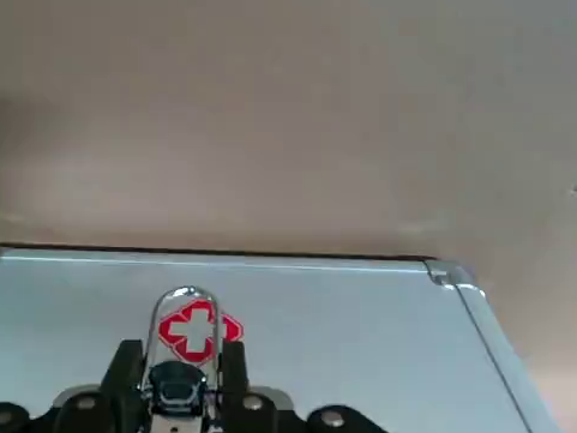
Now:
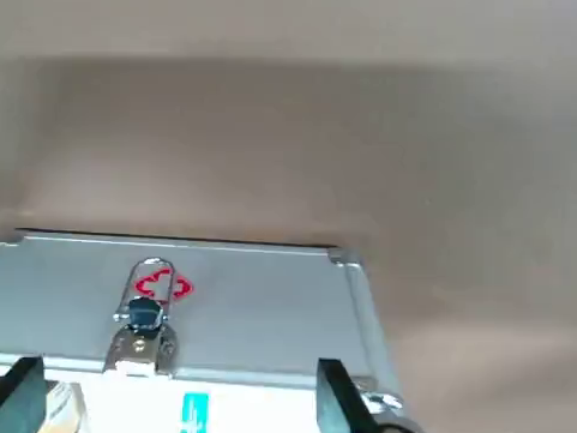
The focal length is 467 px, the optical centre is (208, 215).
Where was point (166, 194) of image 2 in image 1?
[195, 193]
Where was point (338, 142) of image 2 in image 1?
[453, 108]
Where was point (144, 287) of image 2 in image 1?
[171, 331]
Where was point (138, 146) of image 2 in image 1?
[155, 126]
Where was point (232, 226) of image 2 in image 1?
[288, 234]
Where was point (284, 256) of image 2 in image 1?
[367, 275]
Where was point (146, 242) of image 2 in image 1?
[173, 261]
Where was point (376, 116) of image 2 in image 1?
[515, 66]
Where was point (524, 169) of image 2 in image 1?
out of view
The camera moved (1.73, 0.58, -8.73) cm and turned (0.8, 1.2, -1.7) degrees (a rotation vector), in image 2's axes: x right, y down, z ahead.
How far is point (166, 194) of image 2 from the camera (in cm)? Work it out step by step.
In image 1: (195, 193)
Lens distortion: small
With the camera's turn undone = (195, 193) rotated by (-0.8, -1.2, 1.7) degrees = (186, 199)
Disparity in x = 186 - 166 = 20 px
Pixels from centre = 186 - 208 = -22 px
Depth = (focal length * move right - pixels from centre * move ahead) / disparity = (467 * 1.73 - (-22) * (-8.73)) / 20 = (807.91 - 192.06) / 20 = 615.85 / 20 = 30.8 cm
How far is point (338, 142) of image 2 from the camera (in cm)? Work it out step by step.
In image 1: (453, 108)
Lens distortion: small
With the camera's turn undone = (453, 108) rotated by (-0.8, -1.2, 1.7) degrees = (443, 123)
Disparity in x = 443 - 338 = 105 px
Pixels from centre = 443 - 208 = 235 px
Depth = (focal length * move right - pixels from centre * move ahead) / disparity = (467 * 1.73 - 235 * (-8.73)) / 105 = (807.91 - (-2051.55)) / 105 = 2859.46 / 105 = 27.2 cm
